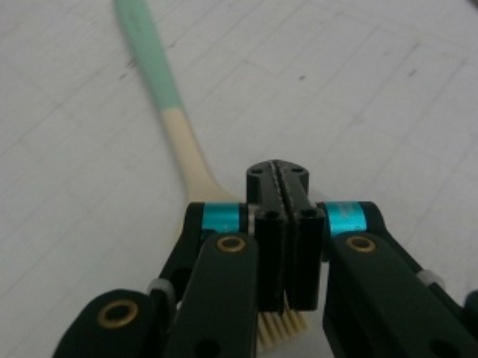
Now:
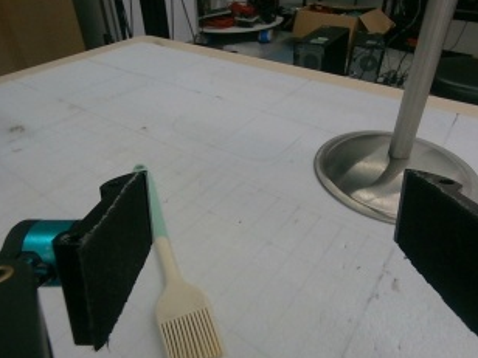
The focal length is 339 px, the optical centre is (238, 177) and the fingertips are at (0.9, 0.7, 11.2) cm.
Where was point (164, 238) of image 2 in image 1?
[177, 111]
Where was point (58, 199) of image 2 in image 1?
[10, 51]
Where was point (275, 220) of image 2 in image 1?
[370, 73]
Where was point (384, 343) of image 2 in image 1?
out of view
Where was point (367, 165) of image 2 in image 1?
out of view
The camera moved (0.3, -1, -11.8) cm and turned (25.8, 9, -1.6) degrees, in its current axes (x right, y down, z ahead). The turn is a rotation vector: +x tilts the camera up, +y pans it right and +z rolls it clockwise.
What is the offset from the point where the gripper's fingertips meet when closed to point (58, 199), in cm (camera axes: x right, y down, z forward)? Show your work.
Match in image 1: (10, 51)
Lens distortion: small
Without the rotation = (10, 51) rotated by (-25.8, -9, 1.6) degrees = (-55, 197)
Parallax in x = -55 - 58 = -113 px
Pixels from centre = -55 - 238 = -293 px
Depth = (focal length * move right - pixels from centre * move ahead) / parallax = (339 * 0.3 - (-293) * (-11.8)) / (-113) = (101.7 - 3457.4) / (-113) = -3355.7 / (-113) = 29.7 cm
Right of the camera ≈ -16.0 cm
Down from the camera ≈ 1.9 cm
Offset = (right, down, depth) - fingertips = (-16.0, 1.9, 29.7) - (0.9, 0.7, 11.2) = (-16.9, 1.2, 18.5) cm
Between the fingers? no
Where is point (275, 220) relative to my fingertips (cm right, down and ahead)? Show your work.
Match in image 1: (370, 73)
Lens distortion: small
Without the rotation = (370, 73) rotated by (-25.8, -9, 1.6) degrees = (309, 233)
Parallax in x = 309 - 275 = 34 px
Pixels from centre = 309 - 238 = 71 px
Depth = (focal length * move right - pixels from centre * move ahead) / parallax = (339 * 0.3 - 71 * (-11.8)) / 34 = (101.7 - (-837.8)) / 34 = 939.5 / 34 = 27.6 cm
Right of the camera = (x - centre x) * depth / focal length = (275 - 238) * 27.6 / 339 = 3.0 cm
Down from the camera = (y - centre y) * depth / focal length = (220 - 177) * 27.6 / 339 = 3.5 cm
Offset = (right, down, depth) - fingertips = (3.0, 3.5, 27.6) - (0.9, 0.7, 11.2) = (2.1, 2.8, 16.4) cm
Between the fingers? no
